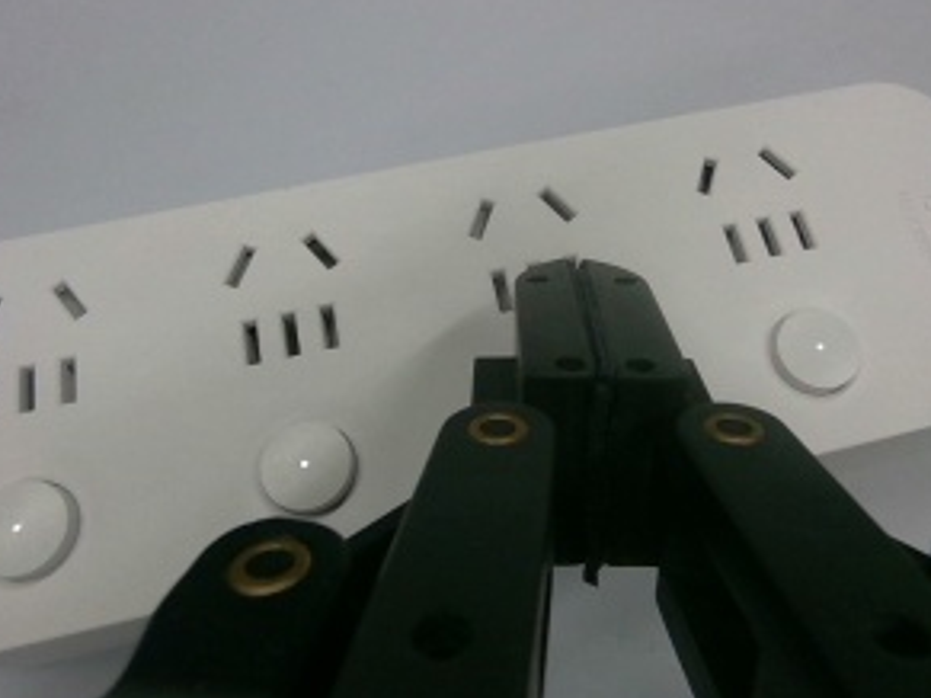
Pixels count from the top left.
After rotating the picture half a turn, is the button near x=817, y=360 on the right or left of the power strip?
left

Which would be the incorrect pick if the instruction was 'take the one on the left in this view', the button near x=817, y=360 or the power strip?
the button

